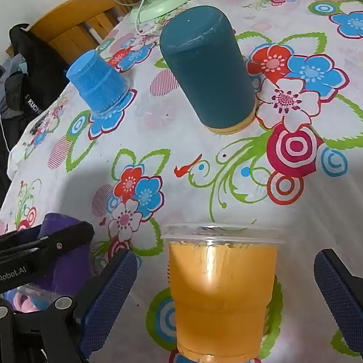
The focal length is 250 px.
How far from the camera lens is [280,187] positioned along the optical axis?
0.184 metres

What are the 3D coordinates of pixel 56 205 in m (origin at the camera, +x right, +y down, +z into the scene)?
(-0.172, 0.032, 0.306)

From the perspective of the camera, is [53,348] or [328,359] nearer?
[53,348]

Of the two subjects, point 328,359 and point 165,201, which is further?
point 165,201

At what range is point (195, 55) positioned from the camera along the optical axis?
5.99 inches

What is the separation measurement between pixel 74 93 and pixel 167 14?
0.251 m

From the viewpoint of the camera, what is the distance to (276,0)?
1.023 ft

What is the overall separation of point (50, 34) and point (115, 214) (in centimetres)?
96.3

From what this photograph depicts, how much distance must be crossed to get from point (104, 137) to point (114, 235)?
0.140 meters

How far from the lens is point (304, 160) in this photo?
183mm

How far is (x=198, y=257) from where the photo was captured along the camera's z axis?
4.79 inches

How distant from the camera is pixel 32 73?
0.805 m

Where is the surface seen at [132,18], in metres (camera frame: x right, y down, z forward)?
(-0.133, -0.382, 0.488)

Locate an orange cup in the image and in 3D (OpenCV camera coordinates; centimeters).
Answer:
(220, 290), at (1.8, 5.5, 11.5)

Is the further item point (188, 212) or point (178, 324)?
point (188, 212)

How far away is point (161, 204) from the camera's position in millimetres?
227

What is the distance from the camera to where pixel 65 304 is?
0.075 metres

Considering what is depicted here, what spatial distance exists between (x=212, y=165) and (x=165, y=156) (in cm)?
5.4
